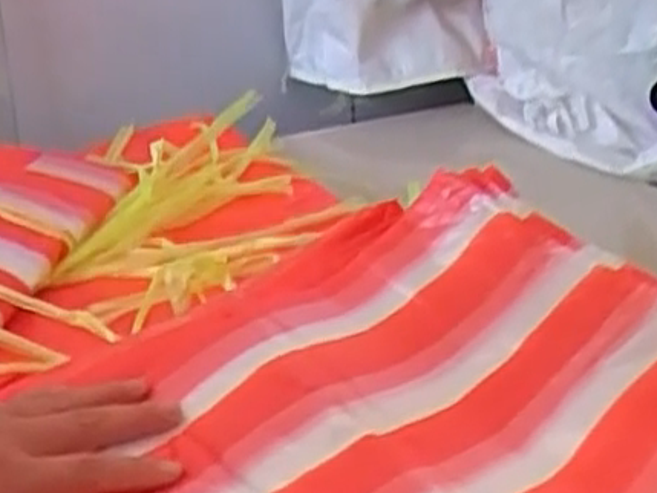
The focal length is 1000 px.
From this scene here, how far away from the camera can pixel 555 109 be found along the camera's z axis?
3.520 feet

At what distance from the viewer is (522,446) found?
503 mm

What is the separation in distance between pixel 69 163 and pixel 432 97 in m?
0.43

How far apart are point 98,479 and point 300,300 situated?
178 millimetres

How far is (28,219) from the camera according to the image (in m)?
0.86

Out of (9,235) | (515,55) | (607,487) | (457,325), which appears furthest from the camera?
(515,55)

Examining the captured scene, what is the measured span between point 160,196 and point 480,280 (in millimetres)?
381

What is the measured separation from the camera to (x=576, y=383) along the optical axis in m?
0.53

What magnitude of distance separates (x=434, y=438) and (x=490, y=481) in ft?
0.14

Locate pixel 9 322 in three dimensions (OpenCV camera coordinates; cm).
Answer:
(-22.7, 5.4, 71.8)

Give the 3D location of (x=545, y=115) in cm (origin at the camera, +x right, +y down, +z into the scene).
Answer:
(23.6, -14.2, 107.8)

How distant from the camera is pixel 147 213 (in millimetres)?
861

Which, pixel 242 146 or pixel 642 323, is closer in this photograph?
pixel 642 323

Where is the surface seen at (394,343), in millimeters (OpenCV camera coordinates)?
(39, 57, 584)

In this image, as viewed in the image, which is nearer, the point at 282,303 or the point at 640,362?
the point at 640,362

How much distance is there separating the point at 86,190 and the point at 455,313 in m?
0.42

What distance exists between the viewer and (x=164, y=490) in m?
0.50

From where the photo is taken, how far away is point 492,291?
23.36 inches

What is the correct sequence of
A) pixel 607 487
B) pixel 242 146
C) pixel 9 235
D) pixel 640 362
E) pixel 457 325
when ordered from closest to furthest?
1. pixel 607 487
2. pixel 640 362
3. pixel 457 325
4. pixel 9 235
5. pixel 242 146

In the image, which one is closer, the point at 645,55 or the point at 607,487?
the point at 607,487

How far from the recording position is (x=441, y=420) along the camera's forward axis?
52.8 cm

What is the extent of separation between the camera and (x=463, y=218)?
64.0 cm

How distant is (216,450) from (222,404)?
36mm
